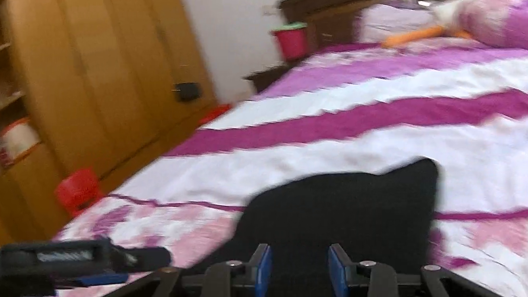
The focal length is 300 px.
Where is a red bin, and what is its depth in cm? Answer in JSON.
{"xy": [292, 36], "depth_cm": 191.5}
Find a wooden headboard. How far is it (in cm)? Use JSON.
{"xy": [329, 7], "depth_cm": 183.6}
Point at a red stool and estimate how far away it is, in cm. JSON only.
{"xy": [78, 192], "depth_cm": 139.0}
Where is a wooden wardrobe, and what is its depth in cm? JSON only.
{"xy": [87, 45], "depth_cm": 150.3}
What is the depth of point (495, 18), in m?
0.73
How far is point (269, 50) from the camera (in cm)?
226.5
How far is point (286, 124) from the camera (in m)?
0.73
